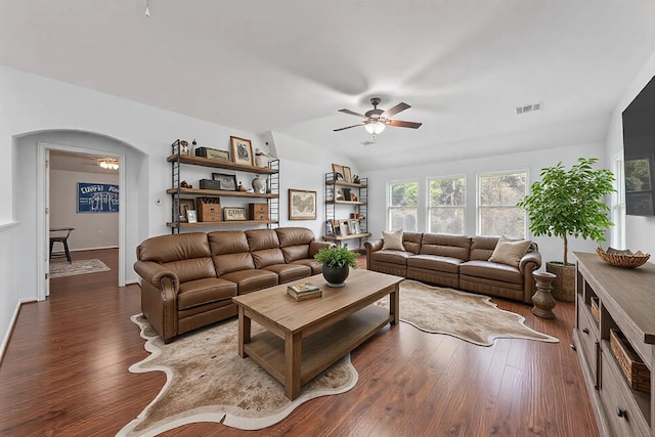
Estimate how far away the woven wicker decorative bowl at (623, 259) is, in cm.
173.2
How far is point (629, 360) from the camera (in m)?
1.10
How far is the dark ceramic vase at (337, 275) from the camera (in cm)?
257.0
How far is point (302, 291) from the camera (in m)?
2.25
